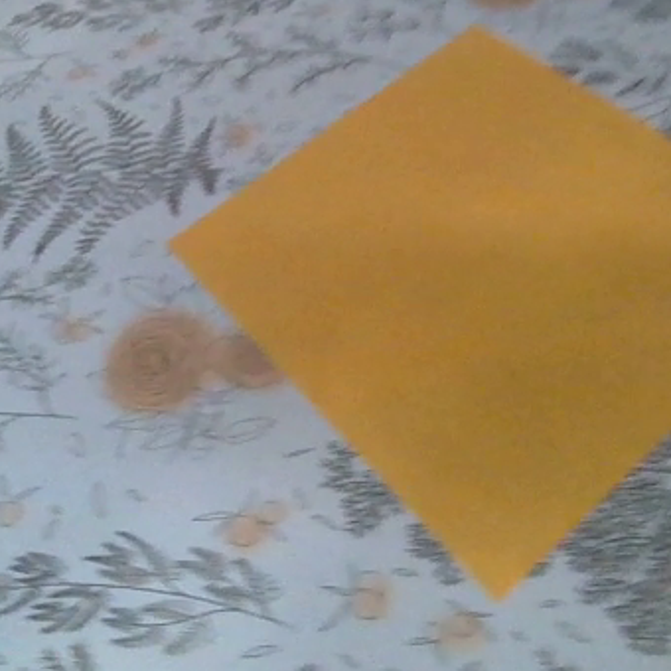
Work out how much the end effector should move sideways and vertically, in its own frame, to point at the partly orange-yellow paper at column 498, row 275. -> 8.6 cm right and 7.1 cm down
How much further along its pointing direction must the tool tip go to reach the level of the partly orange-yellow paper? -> 20.6 cm
